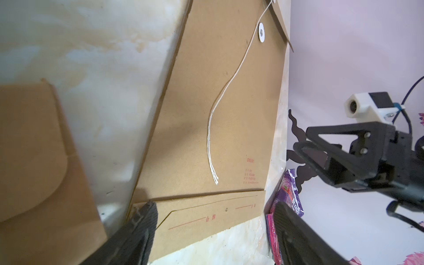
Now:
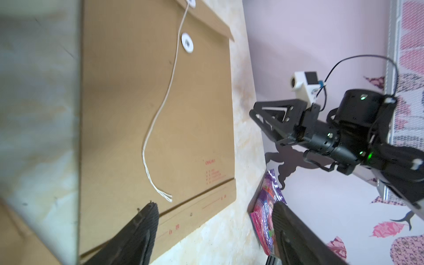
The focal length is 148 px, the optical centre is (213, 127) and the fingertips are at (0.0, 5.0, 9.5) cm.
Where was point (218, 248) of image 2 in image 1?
[231, 250]
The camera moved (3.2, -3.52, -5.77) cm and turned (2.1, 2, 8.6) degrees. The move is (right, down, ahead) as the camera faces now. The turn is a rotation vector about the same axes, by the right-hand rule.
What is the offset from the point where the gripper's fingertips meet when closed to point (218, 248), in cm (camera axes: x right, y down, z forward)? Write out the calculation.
Same point in image 1: (231, 250)
Lens distortion: small
With the camera's turn undone = (231, 250) rotated by (-2.1, -2, -8.6) degrees = (245, 255)
Parallax in x = 245 − 218 = 27 px
Pixels from centre = 245 − 213 = 32 px
Depth = (focal length × move right − pixels from centre × move ahead) ÷ parallax = (148 × 3.2 − 32 × (-5.77)) ÷ 27 = (473.6 − (-184.64)) ÷ 27 = 658.24 ÷ 27 = 24.4 cm
Right of the camera ≈ 0.9 cm
Down from the camera ≈ 18.6 cm
Offset = (right, down, depth) − fingertips = (0.9, 18.6, 24.4) − (0.0, 5.0, 9.5) = (0.9, 13.6, 14.9) cm
Between the fingers? no
